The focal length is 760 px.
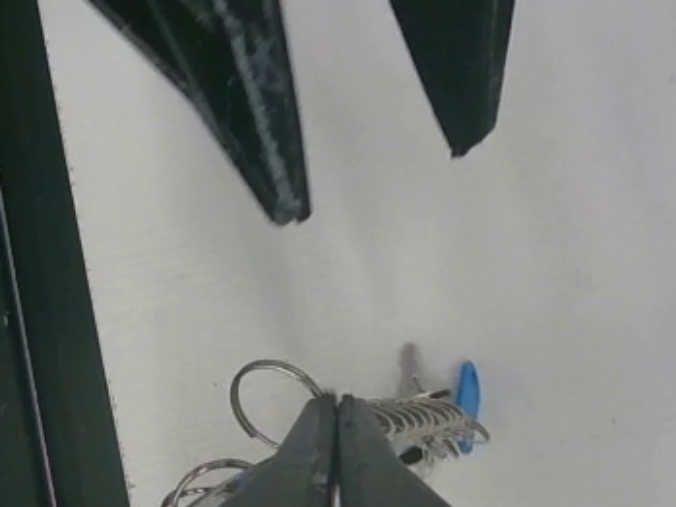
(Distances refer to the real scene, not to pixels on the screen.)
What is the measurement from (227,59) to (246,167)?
2.1 centimetres

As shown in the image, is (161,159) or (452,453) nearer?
(452,453)

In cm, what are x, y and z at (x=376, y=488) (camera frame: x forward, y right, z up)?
(9.6, 0.5, -3.1)

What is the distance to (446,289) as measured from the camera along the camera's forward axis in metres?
0.358

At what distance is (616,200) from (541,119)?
2.16 inches

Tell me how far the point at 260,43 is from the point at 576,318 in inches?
10.88

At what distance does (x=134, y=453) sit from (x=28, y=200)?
131 mm

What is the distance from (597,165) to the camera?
14.89 inches

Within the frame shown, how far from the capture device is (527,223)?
369 mm

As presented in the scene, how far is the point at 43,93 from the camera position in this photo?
377 millimetres

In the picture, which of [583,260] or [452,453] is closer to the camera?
[452,453]

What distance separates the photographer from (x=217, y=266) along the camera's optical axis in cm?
35.6

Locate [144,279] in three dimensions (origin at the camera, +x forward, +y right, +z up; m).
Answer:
(0.353, -0.090, -0.013)

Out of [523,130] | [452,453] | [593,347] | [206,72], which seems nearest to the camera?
[206,72]

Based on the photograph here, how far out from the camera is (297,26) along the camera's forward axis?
15.41 inches

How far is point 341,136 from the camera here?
37.6 cm

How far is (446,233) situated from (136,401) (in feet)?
0.541

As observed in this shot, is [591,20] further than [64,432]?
Yes

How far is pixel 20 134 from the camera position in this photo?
0.370 metres

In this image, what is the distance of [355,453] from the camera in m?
0.110

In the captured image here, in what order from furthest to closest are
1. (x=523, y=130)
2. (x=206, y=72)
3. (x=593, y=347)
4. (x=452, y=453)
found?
(x=523, y=130) > (x=593, y=347) > (x=452, y=453) > (x=206, y=72)

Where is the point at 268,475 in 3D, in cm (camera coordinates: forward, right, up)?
(10.1, -1.0, -3.0)

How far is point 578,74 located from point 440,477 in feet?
0.699
